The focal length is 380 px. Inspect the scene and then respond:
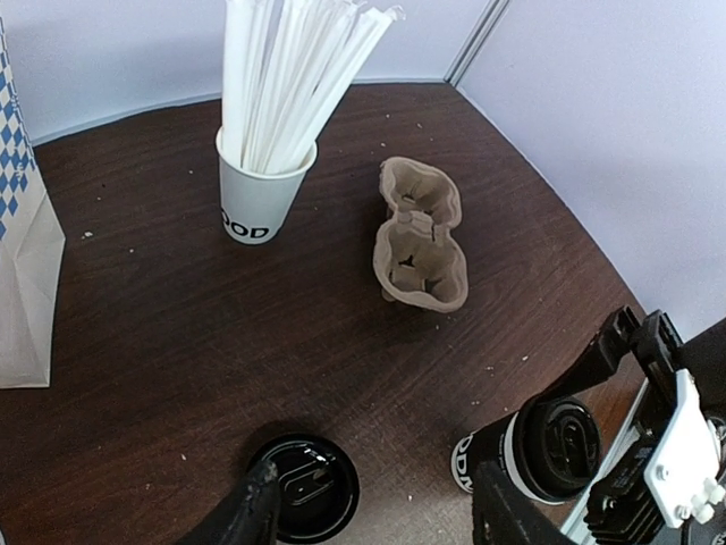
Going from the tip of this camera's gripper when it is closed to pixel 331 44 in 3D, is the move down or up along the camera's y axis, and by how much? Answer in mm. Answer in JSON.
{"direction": "up", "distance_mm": 233}

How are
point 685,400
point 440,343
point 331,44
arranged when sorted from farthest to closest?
point 440,343 > point 331,44 > point 685,400

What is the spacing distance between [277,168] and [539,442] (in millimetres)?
304

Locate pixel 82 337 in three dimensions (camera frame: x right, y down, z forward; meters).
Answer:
(-0.254, 0.047, 0.264)

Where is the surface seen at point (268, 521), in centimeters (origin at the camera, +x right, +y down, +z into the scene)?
(-2.7, 6.0, 8.1)

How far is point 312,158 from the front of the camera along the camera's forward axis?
313mm

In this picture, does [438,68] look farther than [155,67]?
Yes

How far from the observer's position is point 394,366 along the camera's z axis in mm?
367

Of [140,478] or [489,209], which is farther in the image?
[489,209]

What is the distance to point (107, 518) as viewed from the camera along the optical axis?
0.204m

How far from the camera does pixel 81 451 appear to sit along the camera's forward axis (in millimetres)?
221

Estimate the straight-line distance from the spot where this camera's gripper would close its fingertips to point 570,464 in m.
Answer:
0.221

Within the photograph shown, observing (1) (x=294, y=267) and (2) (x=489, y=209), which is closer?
(1) (x=294, y=267)

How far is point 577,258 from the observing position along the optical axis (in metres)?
0.594

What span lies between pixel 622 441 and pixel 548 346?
186 millimetres

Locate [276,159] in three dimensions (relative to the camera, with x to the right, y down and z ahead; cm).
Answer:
(-8.5, -10.8, 31.5)

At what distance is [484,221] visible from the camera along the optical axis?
0.538 meters

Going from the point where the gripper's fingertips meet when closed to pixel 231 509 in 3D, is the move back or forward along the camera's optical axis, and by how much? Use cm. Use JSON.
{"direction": "back", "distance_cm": 2.7}

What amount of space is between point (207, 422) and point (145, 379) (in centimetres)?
6.4

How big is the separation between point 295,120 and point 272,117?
0.070ft

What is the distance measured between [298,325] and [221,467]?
0.148 meters

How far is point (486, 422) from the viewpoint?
1.210ft

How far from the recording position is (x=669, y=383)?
0.155 meters

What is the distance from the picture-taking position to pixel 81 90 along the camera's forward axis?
344 mm

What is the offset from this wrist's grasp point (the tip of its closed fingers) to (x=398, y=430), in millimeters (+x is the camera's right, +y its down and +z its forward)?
(22, 82, 240)

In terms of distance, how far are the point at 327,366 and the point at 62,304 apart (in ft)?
0.845

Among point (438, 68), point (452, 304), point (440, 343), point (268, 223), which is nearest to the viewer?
point (268, 223)
